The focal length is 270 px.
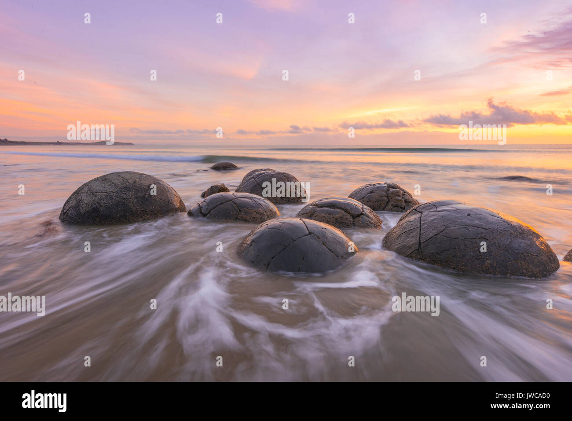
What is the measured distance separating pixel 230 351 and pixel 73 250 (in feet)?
11.6

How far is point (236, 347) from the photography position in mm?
2240

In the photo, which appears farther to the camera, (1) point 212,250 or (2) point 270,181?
(2) point 270,181

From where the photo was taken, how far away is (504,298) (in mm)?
2867

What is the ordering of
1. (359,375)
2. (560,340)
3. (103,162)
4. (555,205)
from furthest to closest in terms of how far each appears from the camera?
1. (103,162)
2. (555,205)
3. (560,340)
4. (359,375)

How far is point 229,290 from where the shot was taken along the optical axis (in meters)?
3.07

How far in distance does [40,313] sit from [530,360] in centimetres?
449

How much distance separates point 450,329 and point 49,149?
2629 inches

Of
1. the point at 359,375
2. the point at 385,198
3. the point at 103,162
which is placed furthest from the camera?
the point at 103,162

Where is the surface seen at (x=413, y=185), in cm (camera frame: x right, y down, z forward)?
(603, -119, 1299)

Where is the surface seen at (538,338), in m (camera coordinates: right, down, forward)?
(2.28, 1.15, 2.47)

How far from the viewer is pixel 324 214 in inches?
201

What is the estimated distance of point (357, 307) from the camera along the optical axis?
278 cm

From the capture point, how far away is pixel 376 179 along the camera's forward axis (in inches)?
570

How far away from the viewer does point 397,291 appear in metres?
3.11

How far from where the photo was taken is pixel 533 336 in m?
2.48

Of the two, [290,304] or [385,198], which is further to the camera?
[385,198]

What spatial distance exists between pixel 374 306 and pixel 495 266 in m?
1.60

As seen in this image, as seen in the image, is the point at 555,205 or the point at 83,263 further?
the point at 555,205

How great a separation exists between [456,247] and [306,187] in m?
8.79

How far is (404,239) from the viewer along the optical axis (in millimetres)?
3889

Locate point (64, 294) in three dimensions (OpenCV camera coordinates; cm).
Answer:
(-249, 94, 308)

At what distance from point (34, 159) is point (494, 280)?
34.9 meters
